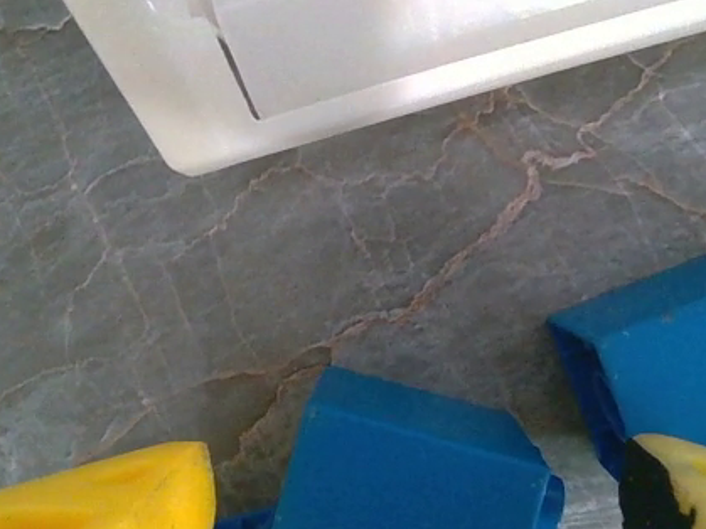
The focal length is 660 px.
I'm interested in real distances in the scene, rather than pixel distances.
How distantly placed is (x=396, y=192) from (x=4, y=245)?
0.255 ft

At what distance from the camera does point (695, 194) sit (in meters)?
0.127

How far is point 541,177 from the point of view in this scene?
5.04 inches

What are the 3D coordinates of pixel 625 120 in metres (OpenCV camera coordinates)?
(0.054, -0.029, 0.127)

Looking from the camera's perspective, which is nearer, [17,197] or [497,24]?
[497,24]

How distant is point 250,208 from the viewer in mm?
131

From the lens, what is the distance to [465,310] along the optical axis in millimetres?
130

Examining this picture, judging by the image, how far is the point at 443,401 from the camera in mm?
124

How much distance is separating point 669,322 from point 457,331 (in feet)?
0.141

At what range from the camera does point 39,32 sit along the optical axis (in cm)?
13.2

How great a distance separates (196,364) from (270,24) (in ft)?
0.234

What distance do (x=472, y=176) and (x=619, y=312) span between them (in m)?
0.039

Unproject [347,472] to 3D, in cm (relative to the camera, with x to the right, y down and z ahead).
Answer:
(-0.1, 3.1, 9.9)

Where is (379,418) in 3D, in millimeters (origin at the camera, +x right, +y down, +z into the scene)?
(4, 23, 100)

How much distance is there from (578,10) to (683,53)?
46 mm

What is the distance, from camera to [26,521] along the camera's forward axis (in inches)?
3.04

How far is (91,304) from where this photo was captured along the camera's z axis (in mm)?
134

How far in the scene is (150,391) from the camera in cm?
13.4

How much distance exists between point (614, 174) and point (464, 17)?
54 millimetres
